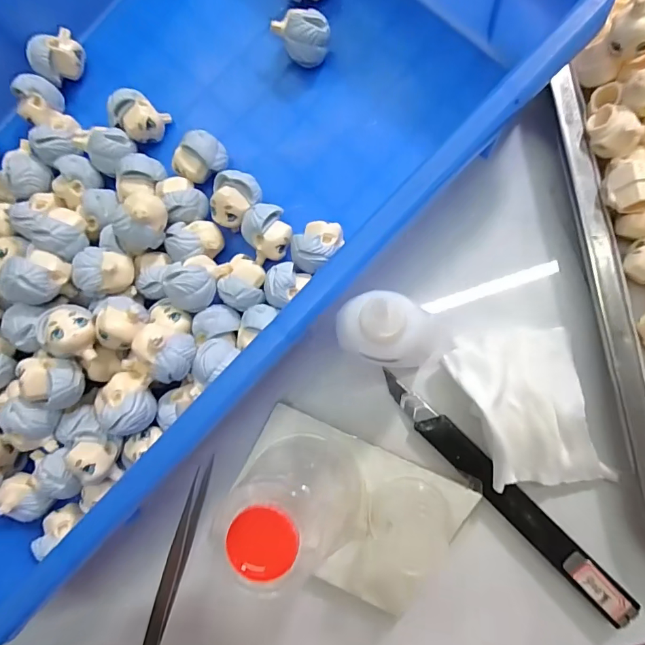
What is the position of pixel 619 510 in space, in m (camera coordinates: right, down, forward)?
(0.140, 0.088, 0.190)

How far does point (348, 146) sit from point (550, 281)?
12.7 centimetres

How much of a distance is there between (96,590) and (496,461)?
217mm

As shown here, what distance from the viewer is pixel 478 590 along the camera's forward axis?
0.654 feet

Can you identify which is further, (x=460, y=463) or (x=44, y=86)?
(x=44, y=86)

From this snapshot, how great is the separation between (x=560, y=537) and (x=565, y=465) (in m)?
0.032

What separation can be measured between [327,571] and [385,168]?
20.5 cm

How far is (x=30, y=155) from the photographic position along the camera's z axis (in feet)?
0.806

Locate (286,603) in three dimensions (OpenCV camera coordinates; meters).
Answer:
(-0.018, 0.142, 0.212)

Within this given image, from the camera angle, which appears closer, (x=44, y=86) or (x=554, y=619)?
(x=554, y=619)

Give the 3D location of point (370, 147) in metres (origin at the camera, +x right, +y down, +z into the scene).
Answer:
(0.027, -0.094, 0.230)

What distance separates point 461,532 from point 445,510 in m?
0.019

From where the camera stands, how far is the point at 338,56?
23.9cm

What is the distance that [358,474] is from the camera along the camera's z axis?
20.5 cm

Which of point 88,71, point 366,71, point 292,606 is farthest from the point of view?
point 88,71

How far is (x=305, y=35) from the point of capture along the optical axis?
0.220m

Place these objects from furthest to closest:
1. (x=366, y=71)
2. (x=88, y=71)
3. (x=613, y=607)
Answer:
1. (x=88, y=71)
2. (x=366, y=71)
3. (x=613, y=607)

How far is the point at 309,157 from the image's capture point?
0.772ft

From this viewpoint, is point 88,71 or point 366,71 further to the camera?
point 88,71

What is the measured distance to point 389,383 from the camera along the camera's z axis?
214mm

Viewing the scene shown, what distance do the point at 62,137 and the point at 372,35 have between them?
0.176 m

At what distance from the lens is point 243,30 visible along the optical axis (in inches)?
10.23

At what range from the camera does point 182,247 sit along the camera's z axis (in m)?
0.219
